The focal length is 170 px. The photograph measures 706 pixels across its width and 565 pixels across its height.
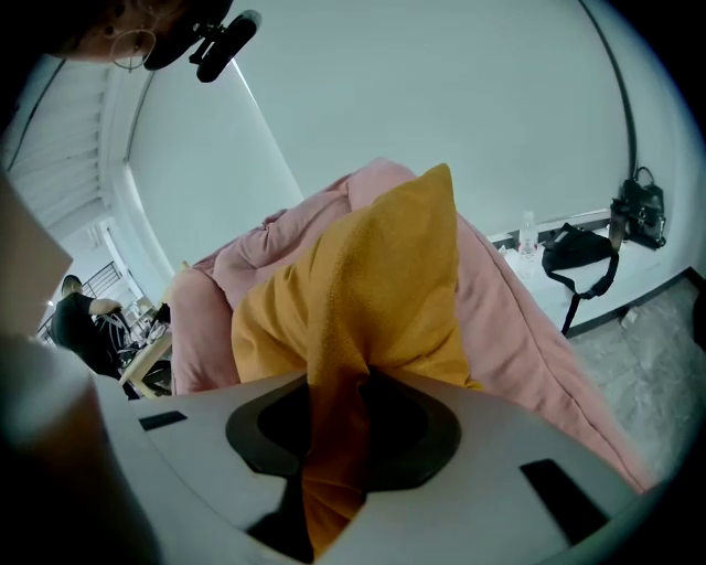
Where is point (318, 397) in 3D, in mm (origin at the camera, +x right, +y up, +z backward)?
(-18, -61, -76)

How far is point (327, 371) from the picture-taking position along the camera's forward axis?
7.7 cm

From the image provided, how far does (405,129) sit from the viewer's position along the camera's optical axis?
40.4 cm

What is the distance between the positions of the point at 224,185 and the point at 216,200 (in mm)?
110

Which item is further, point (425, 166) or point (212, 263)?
point (425, 166)

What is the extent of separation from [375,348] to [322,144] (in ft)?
2.14

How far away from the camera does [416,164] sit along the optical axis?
461 millimetres

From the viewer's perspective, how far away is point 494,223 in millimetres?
495

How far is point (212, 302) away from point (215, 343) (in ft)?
0.32

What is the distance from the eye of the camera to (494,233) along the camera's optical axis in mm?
515

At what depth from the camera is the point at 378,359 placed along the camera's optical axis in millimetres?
94

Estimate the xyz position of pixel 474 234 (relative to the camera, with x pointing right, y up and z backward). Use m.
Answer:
(0.169, 0.064, -0.195)

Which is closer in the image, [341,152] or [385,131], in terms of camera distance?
[385,131]

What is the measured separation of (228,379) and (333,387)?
345mm

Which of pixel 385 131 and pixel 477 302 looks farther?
pixel 385 131

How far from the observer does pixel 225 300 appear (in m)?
0.35

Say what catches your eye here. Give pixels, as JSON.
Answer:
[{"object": "pink seat", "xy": [519, 321]}, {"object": "pillow", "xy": [375, 298]}]

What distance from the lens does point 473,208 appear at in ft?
1.61
